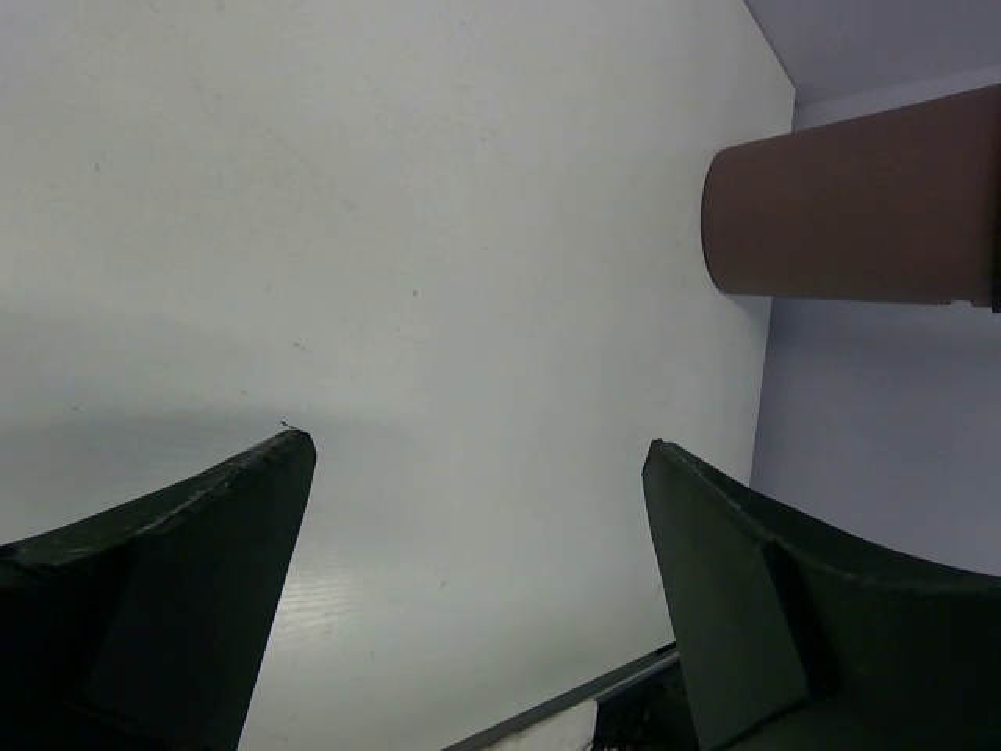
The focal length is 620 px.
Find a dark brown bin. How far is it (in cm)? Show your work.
Position in the image: (873, 207)
Edges: (851, 121), (851, 299)
Apparent size = 299 - 121 = 178 px
Actual size ≈ 15.8 cm
Depth = focal length * actual size / apparent size = 620 * 15.8 / 178 = 55.0 cm
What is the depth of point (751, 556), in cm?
8.6
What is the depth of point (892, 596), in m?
0.056
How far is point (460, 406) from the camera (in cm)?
37.6
